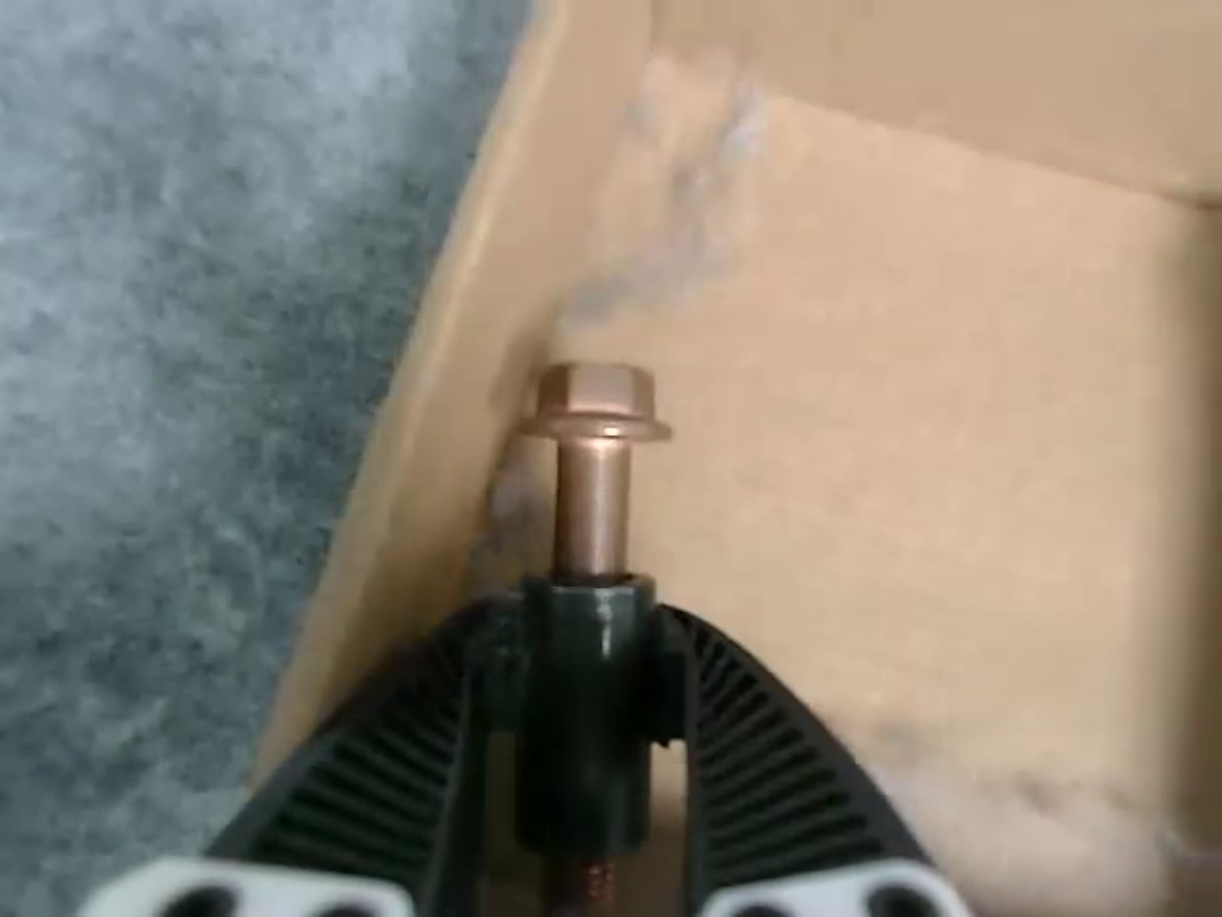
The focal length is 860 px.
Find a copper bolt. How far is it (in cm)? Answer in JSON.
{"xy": [594, 461], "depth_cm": 11.8}
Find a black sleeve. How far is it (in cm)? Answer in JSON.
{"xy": [579, 715], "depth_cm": 11.1}
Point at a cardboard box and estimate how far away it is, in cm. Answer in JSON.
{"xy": [917, 480], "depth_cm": 16.9}
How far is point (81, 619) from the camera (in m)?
0.149
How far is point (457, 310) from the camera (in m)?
0.117
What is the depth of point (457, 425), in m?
0.129
